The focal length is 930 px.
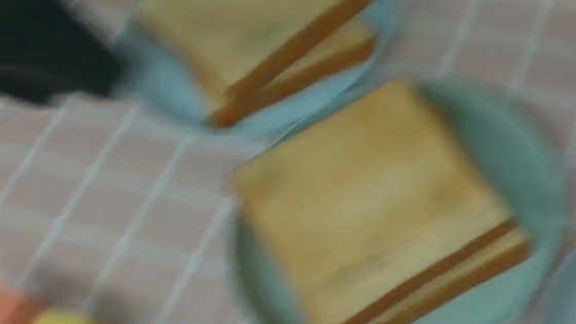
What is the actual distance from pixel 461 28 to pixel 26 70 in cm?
29.5

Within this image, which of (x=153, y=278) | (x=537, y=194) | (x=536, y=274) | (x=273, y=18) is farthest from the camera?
(x=273, y=18)

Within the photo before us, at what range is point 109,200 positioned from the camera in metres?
0.61

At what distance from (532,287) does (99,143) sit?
0.30 meters

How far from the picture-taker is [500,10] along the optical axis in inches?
24.09

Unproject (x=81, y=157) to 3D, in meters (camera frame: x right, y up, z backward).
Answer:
(-0.131, 0.003, -0.637)

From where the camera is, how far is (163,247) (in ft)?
1.89

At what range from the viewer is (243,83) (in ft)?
1.94

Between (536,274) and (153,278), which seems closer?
(536,274)

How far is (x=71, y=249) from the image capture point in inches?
23.48

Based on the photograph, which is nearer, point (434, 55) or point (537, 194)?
point (537, 194)

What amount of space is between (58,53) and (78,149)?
0.710 ft

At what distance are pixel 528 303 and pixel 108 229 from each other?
0.854ft

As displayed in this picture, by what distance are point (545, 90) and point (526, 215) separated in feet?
0.31

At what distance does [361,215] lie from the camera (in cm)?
49.8

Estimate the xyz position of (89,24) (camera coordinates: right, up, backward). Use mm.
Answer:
(-87, 62, -437)

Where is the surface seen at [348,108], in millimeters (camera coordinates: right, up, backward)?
(34, 30, -537)

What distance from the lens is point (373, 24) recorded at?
2.050ft

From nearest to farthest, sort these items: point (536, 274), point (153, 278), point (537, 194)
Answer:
point (536, 274) → point (537, 194) → point (153, 278)

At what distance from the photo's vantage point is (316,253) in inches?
19.40

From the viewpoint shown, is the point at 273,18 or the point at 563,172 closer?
the point at 563,172

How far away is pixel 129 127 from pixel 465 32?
22.9cm

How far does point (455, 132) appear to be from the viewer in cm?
56.2
